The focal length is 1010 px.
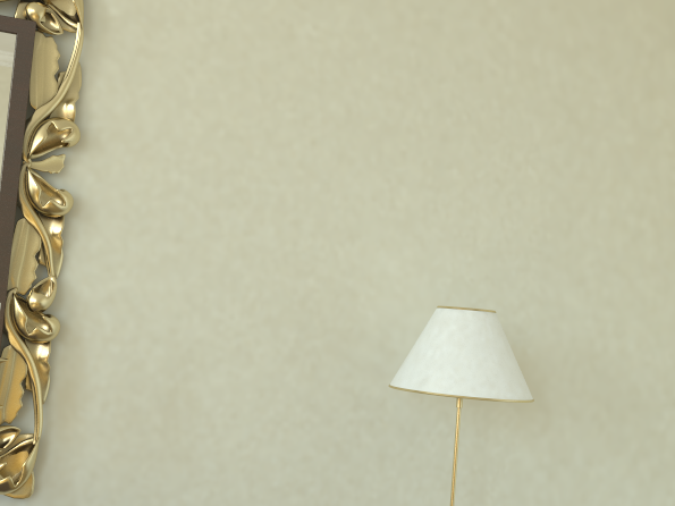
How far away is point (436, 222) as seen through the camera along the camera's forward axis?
3.08 metres

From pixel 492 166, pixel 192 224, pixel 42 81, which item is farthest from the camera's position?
pixel 492 166

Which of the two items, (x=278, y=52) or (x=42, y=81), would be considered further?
(x=278, y=52)

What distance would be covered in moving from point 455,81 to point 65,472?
64.1 inches

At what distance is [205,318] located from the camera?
2.75 m

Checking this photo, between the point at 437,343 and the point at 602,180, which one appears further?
the point at 602,180

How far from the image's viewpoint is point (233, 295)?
9.13 ft

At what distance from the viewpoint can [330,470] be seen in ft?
9.52

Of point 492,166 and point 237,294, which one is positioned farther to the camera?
point 492,166

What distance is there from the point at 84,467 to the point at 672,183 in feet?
7.06

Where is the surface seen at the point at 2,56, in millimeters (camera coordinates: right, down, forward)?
(-843, -496, 2467)

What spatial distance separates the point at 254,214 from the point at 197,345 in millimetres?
398

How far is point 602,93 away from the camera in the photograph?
11.1 ft

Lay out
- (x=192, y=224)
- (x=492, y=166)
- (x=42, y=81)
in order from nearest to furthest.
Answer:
1. (x=42, y=81)
2. (x=192, y=224)
3. (x=492, y=166)

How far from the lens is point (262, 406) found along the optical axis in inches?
111

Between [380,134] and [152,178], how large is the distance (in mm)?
717

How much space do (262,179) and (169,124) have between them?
0.31 m

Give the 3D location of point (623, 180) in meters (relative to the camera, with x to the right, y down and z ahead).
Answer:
(0.94, -0.24, 3.40)

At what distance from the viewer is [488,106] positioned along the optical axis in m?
3.18

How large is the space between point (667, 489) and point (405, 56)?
1681 mm

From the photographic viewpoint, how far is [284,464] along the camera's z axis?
9.31ft

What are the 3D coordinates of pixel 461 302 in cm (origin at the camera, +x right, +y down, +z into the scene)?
(37, 15, 311)

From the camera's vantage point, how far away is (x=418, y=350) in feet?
8.81
